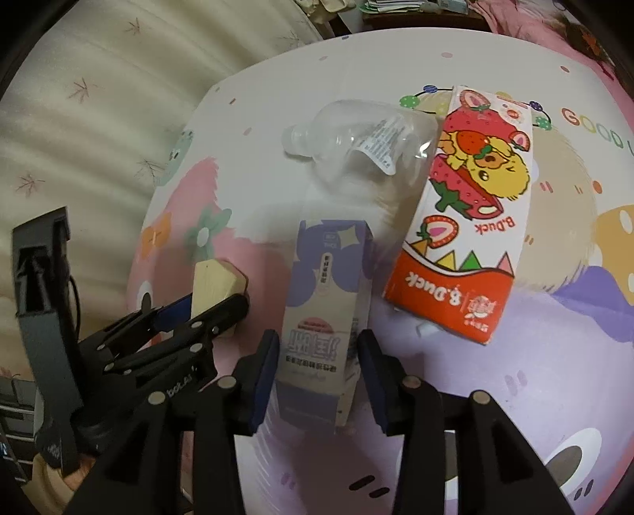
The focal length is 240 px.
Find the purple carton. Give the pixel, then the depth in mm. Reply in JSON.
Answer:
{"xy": [326, 305], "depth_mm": 106}

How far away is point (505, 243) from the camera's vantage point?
0.076 metres

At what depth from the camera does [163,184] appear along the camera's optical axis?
1.071 feet

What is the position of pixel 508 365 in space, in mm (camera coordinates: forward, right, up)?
(94, 103, -50)

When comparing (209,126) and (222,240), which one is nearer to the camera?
(222,240)

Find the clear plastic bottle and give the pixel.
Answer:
(356,137)

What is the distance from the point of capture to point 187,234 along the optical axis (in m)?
0.245

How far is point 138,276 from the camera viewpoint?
0.304 metres

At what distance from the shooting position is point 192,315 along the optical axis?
17.1 cm

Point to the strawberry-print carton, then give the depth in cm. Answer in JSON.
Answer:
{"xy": [464, 213], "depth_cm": 8.7}

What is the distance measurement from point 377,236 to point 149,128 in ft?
1.469

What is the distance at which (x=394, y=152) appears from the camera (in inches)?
4.77

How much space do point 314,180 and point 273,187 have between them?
3.9 cm

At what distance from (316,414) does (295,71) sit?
1.138ft

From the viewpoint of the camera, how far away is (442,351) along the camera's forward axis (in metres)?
0.114

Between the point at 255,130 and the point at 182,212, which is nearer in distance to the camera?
the point at 255,130

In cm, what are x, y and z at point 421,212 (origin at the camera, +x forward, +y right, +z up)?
(9.6, 4.5, 2.6)

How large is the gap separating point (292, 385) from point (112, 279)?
434 millimetres

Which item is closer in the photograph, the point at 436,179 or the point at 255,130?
the point at 436,179

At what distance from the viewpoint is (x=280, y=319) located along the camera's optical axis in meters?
0.164
